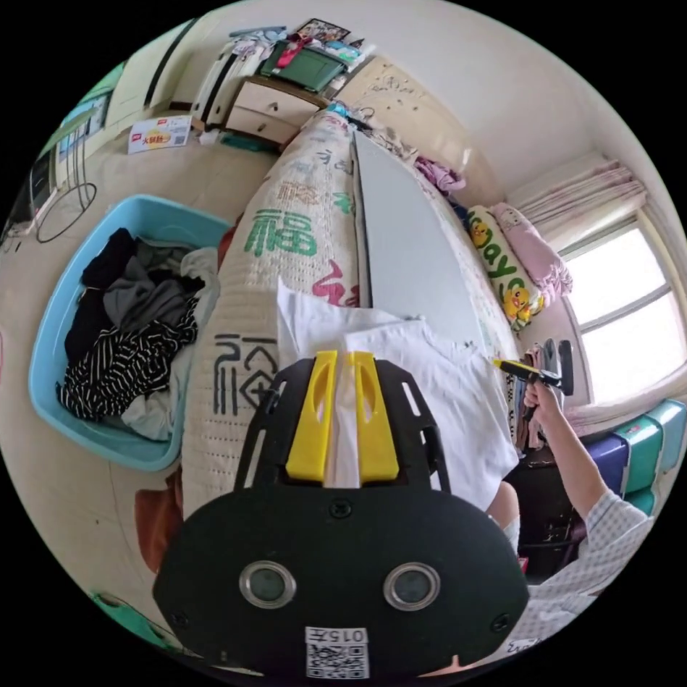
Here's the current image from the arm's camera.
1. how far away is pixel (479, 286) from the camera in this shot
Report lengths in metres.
0.785 metres
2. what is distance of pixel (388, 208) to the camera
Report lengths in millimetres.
412 millimetres
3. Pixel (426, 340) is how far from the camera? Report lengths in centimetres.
29.1 centimetres
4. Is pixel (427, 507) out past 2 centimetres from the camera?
yes
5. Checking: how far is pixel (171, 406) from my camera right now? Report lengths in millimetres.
311 millimetres
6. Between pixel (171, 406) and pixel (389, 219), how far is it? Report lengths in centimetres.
60.1 centimetres
